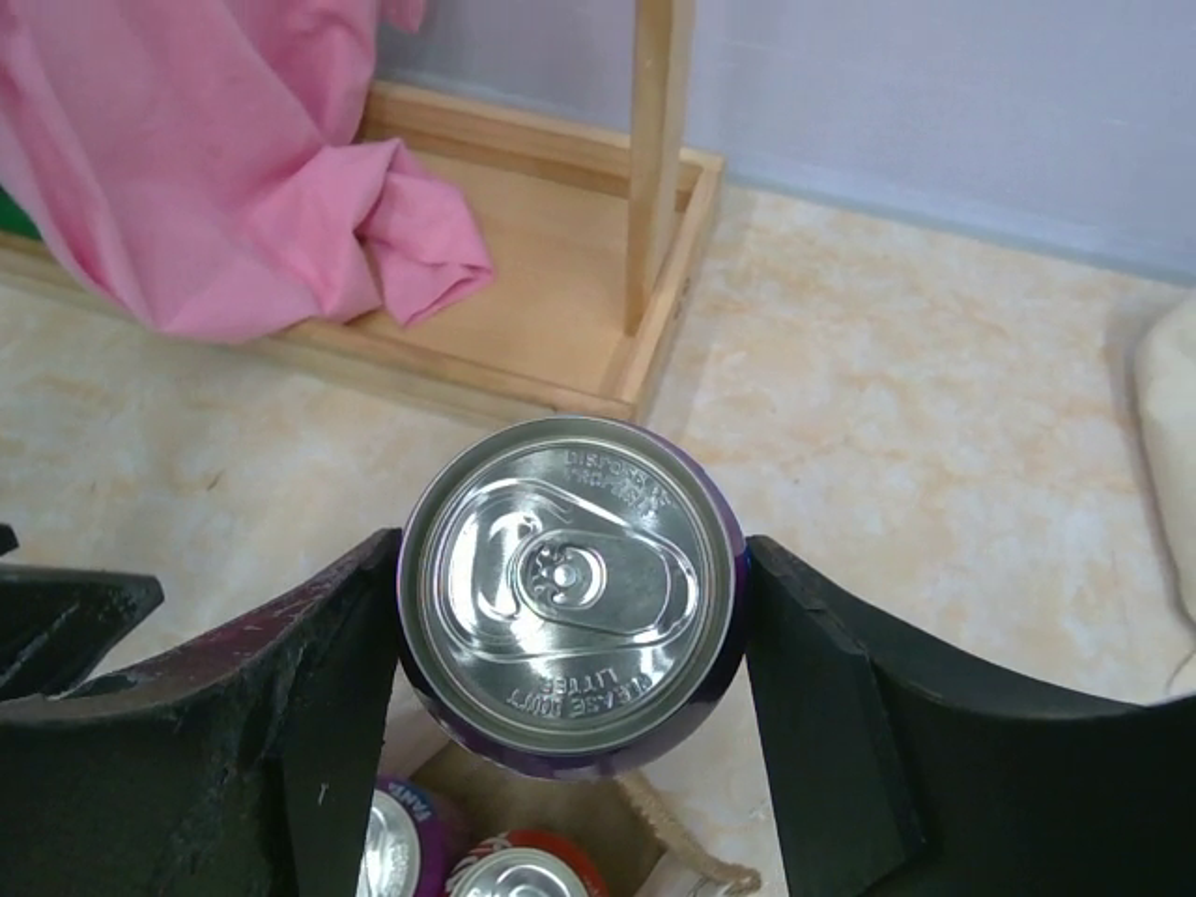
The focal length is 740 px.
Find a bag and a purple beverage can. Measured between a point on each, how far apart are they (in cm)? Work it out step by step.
Bag: at (636, 851), depth ≈ 36.1 cm
Purple beverage can: at (574, 595), depth ≈ 11.8 cm
Offset in the image plane ≈ 17.6 cm
Depth offset = 36.1 - 11.8 = 24.3 cm
Straight-line distance = sqrt(offset in the image plane^2 + depth offset^2) = sqrt(17.6^2 + 24.3^2) = 30.0 cm
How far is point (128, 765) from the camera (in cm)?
6.0
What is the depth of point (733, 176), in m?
0.593
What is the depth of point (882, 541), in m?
0.440
